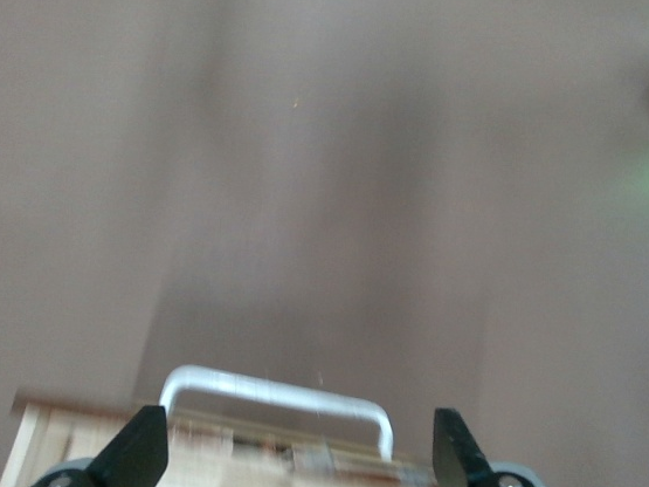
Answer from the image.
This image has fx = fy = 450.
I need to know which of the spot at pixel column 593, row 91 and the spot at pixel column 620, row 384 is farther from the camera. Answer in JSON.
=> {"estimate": "spot at pixel column 593, row 91"}
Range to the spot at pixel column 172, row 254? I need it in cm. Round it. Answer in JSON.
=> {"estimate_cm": 50}
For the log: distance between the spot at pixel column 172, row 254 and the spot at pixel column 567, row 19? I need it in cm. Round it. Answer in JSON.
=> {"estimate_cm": 58}
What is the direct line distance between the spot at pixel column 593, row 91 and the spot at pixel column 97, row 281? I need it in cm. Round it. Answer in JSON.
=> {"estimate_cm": 63}
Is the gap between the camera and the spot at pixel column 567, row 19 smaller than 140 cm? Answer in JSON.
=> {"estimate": true}
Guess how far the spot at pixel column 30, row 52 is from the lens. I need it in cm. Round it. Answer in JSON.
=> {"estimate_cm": 55}
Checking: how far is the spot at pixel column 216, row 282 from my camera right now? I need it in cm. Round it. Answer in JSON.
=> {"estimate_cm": 49}
